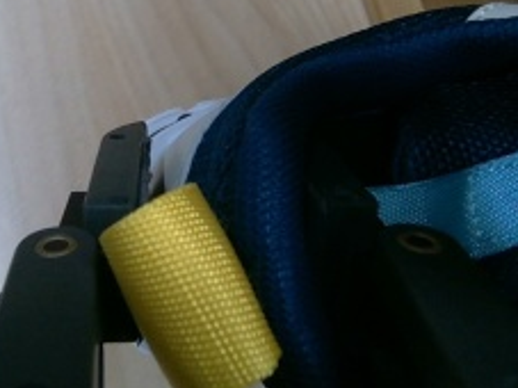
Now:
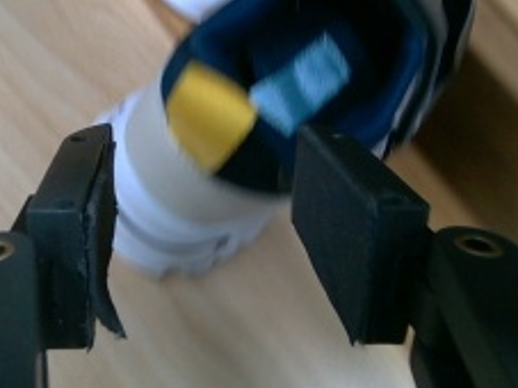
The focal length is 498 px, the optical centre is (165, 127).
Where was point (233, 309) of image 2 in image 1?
hidden
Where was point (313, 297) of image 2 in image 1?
hidden
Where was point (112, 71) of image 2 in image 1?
[282, 4]
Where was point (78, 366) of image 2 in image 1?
hidden
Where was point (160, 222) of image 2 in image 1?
moved
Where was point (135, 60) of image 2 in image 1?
out of view
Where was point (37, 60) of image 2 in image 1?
out of view
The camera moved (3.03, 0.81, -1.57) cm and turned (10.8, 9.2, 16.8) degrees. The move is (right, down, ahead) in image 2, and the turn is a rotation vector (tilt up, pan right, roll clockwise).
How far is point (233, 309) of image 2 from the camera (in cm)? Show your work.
Same point in image 1: hidden, so can't triangulate
Estimated depth ≈ 21.7 cm
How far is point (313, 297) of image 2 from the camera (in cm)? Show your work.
Same point in image 1: hidden, so can't triangulate
Estimated depth ≈ 22.7 cm
